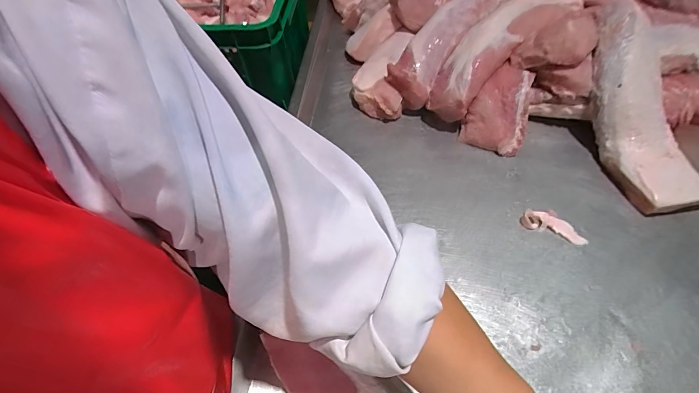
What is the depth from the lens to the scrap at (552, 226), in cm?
61.5
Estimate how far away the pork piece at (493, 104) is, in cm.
73.3
